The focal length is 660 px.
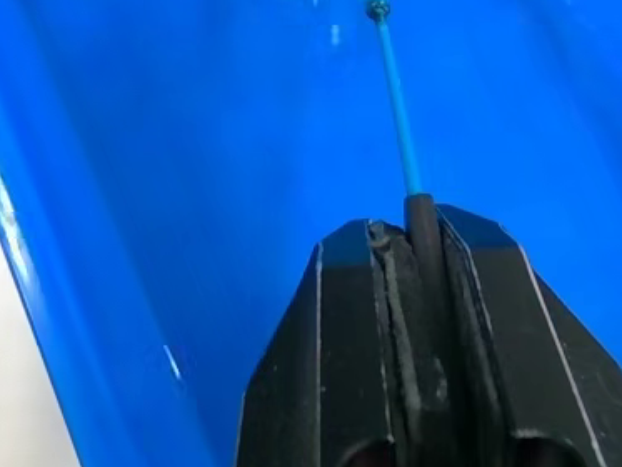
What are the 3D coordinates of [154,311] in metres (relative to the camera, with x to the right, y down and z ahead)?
(-0.042, 0.021, 0.181)

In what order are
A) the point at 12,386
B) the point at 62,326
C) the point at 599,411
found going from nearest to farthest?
the point at 599,411, the point at 62,326, the point at 12,386

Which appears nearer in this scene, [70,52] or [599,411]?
[599,411]

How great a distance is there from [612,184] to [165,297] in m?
0.134

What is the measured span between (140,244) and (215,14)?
0.253 ft

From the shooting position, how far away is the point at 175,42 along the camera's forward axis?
0.205 meters

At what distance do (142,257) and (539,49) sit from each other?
0.449 feet

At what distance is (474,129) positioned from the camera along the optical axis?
0.195 m

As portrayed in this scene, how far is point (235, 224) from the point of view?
0.617ft

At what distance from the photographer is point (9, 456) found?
17.7 cm

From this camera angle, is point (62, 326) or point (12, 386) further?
point (12, 386)

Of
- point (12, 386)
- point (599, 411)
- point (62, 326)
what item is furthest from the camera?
point (12, 386)

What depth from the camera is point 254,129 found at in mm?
196

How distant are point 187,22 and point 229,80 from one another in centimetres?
2.5

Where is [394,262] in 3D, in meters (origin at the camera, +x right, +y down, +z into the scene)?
(0.010, 0.003, 0.079)

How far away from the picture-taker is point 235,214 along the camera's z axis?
189 mm

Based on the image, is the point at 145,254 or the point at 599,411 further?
the point at 145,254

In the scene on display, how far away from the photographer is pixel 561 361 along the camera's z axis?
2.38 inches

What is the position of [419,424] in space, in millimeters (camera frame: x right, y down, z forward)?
(10, 18, 62)

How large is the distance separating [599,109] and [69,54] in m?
0.165

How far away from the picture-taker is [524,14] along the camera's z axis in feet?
0.671

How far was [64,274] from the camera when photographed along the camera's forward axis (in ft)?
0.427
